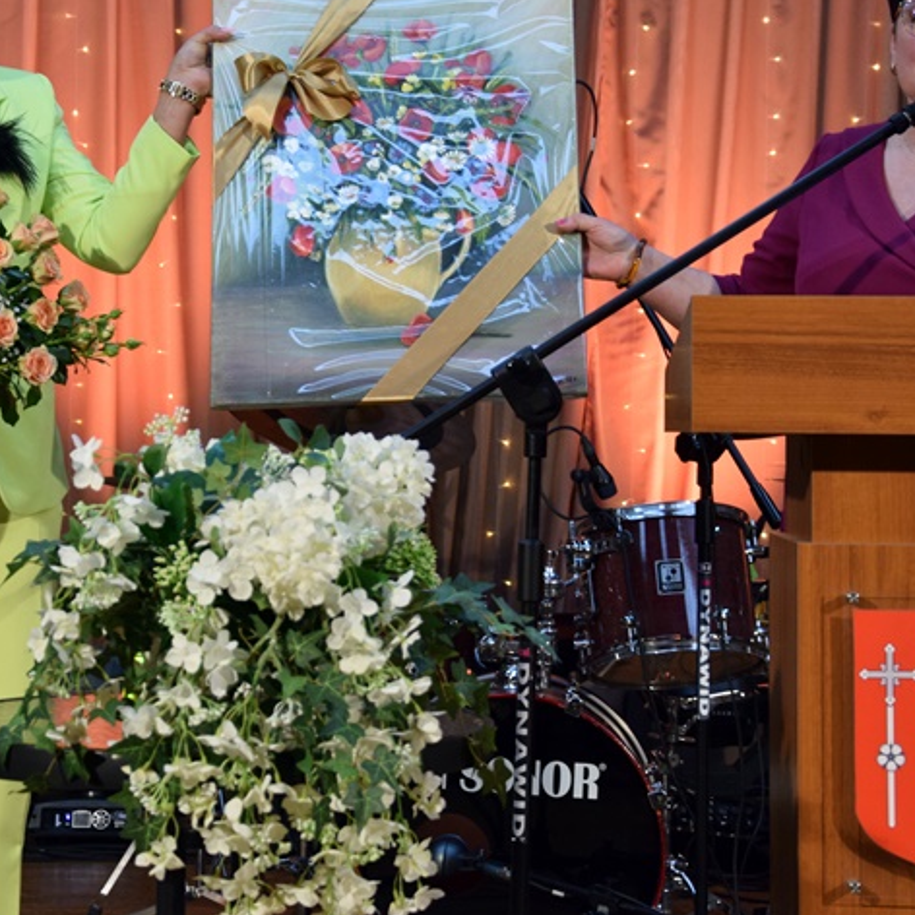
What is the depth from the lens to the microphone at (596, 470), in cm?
440.0
